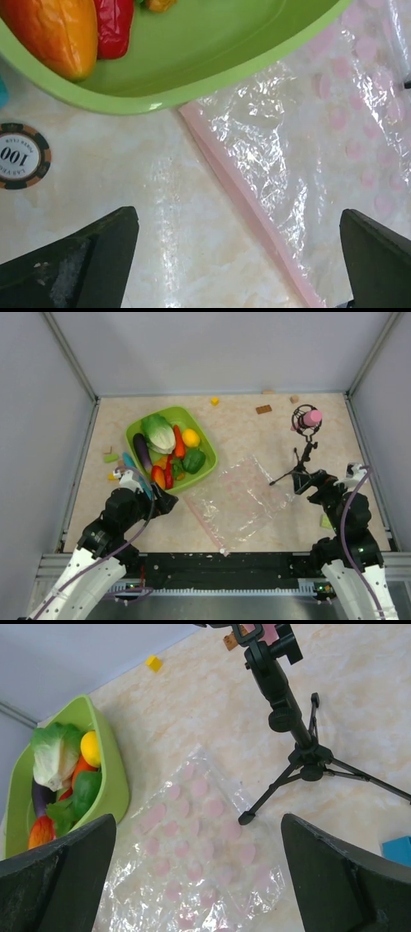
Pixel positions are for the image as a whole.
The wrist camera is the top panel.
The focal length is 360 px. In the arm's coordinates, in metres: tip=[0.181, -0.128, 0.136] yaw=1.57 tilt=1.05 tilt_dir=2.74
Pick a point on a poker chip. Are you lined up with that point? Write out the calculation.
Poker chip: pixel (12, 155)
Going straight down, the gripper lands at: (134, 206)
Gap right in the image ≈ -0.075 m
Gap up in the image ≈ 0.032 m
Image right, in the arm's axes = (cos(yaw), sin(yaw)) = (cos(1.57), sin(1.57)) = (0.001, 1.000)
Image up, in the arm's axes = (-sin(yaw), cos(yaw)) = (-1.000, 0.001)
Move = gap right × image right + gap up × image up = -0.075 × (0.001, 1.000) + 0.032 × (-1.000, 0.001) = (-0.032, -0.075) m
New position = tip + move = (0.181, -0.128) + (-0.032, -0.075) = (0.149, -0.203) m
Length of the move = √((-0.032)² + (-0.075)²) = 0.082 m
Lined up (within 0.02 m)? 0.082 ≥ 0.02, so no
